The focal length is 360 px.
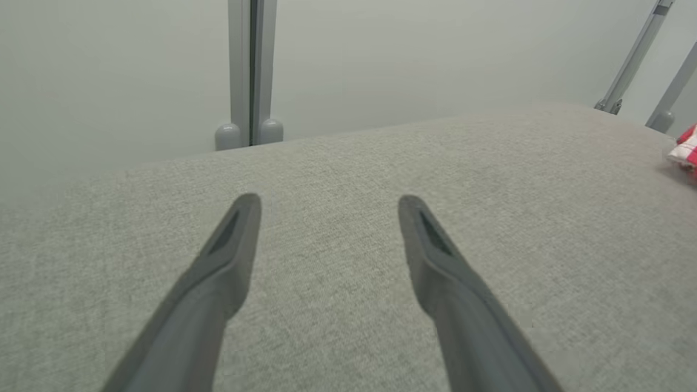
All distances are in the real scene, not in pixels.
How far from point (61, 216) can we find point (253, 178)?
4.11 inches

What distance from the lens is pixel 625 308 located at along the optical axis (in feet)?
0.577

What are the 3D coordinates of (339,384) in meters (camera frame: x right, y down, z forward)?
(-0.003, 0.067, 0.129)

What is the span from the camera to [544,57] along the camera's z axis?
82.8 cm

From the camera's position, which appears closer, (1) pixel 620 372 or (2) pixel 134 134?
(1) pixel 620 372

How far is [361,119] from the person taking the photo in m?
0.679

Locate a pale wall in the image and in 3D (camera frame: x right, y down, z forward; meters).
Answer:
(52, 36), at (-0.328, -0.176, 0.372)

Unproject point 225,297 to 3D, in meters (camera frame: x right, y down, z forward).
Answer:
(-0.027, 0.022, 0.077)

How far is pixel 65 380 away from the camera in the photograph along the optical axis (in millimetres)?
116

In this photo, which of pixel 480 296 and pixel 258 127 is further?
pixel 258 127

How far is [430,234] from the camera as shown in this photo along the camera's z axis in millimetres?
91

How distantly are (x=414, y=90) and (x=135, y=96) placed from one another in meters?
0.481

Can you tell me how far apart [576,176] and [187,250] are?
0.282m

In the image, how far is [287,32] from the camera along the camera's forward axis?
510 millimetres

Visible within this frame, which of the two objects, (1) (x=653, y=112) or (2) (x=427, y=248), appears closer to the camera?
(2) (x=427, y=248)

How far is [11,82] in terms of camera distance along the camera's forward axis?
14.78 inches

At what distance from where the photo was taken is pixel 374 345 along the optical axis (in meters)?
0.142

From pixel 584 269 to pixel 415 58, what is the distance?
1.786 feet
